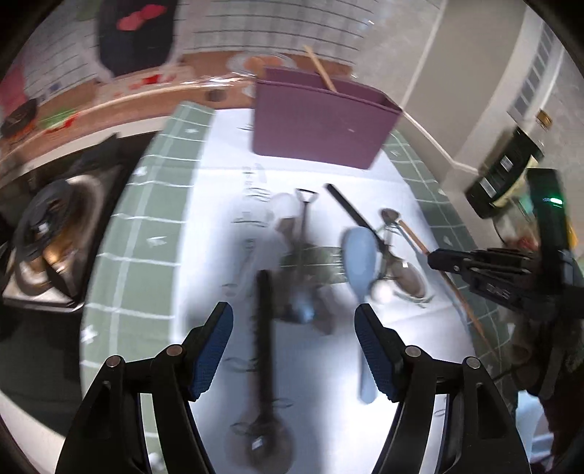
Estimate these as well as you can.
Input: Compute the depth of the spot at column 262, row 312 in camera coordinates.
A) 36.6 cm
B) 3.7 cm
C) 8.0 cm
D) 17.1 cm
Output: D
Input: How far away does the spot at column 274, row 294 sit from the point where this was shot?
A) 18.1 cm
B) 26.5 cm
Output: A
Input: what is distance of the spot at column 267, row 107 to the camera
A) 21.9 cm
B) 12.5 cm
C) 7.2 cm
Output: A
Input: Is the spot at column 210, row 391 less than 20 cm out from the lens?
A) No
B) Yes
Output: B
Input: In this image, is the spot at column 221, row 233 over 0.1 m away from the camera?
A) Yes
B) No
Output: A
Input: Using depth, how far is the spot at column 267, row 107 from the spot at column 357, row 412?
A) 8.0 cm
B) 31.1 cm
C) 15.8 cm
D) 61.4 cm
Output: B
